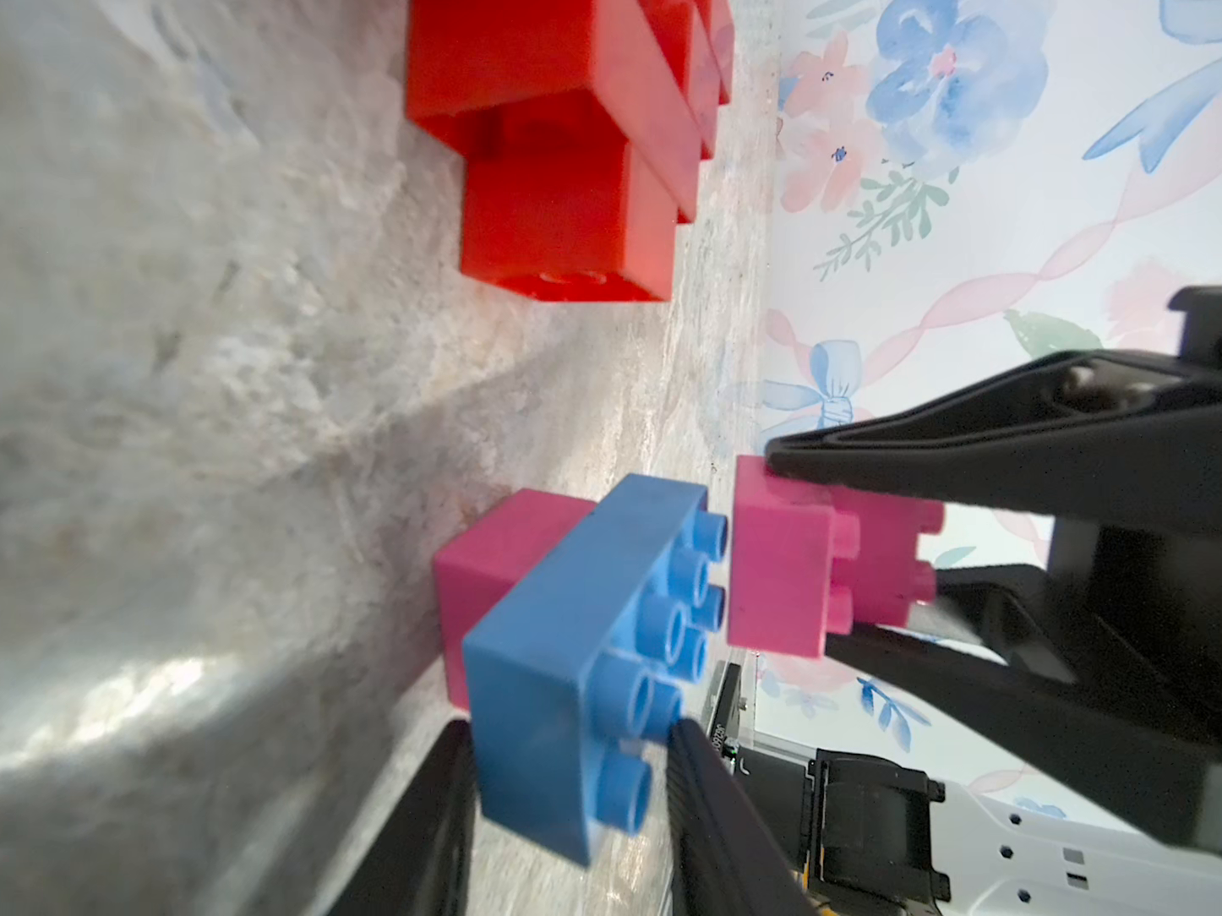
the blue brick near (x=586, y=643) overall length: 6.4 centimetres
farther object (the pink block near (x=502, y=547) | the blue brick near (x=586, y=643)): the pink block
